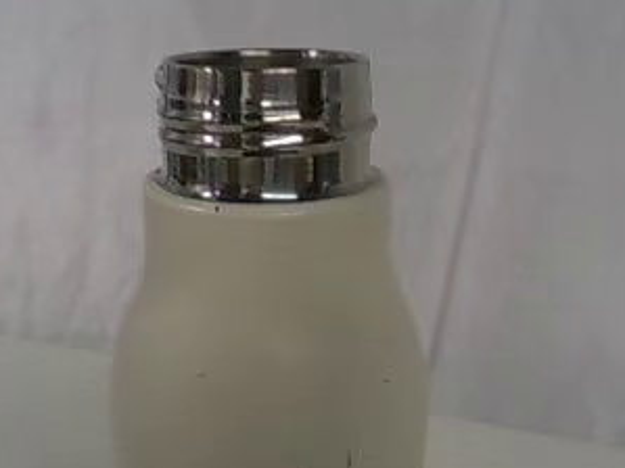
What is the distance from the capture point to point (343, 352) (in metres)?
0.148

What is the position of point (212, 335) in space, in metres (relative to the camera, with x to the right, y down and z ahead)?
(-0.018, 0.018, 0.145)

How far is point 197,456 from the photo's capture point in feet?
0.482

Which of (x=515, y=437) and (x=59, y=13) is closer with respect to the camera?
(x=515, y=437)

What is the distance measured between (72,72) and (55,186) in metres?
0.087

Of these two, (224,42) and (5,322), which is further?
(5,322)

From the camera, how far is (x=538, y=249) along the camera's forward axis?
506 mm

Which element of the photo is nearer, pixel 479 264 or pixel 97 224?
pixel 479 264

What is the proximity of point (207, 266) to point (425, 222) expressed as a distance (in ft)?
1.275

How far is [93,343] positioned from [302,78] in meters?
0.541

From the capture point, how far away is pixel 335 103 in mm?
144

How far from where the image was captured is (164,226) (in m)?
0.148

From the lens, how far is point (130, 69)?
56.2 cm

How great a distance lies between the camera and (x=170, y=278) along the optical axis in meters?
0.149

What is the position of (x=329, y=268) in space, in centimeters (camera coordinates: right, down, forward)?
(0.3, 0.6, 14.7)

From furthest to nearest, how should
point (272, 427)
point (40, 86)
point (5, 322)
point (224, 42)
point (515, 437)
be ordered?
point (5, 322), point (40, 86), point (224, 42), point (515, 437), point (272, 427)

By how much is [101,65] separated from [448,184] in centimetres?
24.8

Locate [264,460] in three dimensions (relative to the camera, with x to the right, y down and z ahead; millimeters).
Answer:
(-9, 41, 145)

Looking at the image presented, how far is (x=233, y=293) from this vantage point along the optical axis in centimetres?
14.4

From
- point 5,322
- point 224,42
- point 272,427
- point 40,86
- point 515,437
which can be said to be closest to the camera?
point 272,427

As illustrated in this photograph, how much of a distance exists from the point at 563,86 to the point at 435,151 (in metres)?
0.079

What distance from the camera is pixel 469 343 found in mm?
537

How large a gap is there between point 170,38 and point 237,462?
17.36 inches
